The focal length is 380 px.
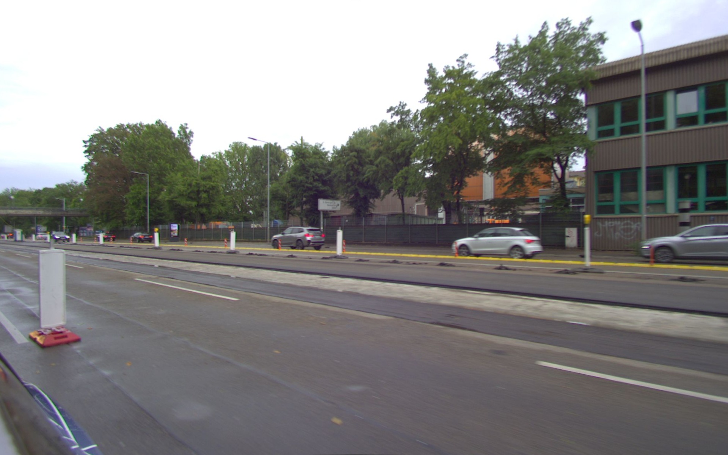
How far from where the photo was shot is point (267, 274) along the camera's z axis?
1160 cm

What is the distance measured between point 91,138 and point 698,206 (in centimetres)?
9355

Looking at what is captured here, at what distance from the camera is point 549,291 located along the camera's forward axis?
7.46 meters

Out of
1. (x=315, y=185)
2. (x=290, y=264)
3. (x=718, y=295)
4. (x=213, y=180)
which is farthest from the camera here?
(x=213, y=180)

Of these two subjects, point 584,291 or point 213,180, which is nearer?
point 584,291

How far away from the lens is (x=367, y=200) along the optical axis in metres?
34.6

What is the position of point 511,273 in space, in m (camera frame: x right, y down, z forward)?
(3.81, 1.14, 9.39)

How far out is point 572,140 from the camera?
66.4ft

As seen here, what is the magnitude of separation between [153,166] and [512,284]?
68041 millimetres

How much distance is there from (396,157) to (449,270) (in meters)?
22.8

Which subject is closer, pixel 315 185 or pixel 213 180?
pixel 315 185

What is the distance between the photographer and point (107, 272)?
12.9 meters

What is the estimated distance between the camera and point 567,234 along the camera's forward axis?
75.3ft

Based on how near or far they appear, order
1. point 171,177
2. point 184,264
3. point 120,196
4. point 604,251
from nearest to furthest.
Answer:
point 184,264
point 604,251
point 171,177
point 120,196

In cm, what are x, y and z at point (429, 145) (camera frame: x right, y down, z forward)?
(446, -491, 2365)

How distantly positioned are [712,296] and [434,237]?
904 inches

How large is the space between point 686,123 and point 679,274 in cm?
1566

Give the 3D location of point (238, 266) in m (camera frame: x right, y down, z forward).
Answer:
(-4.50, 1.46, 14.17)

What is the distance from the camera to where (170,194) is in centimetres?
5616

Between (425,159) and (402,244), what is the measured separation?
844 centimetres

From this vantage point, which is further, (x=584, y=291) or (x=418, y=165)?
(x=418, y=165)

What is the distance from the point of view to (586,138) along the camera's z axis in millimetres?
20809

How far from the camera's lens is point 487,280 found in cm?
872
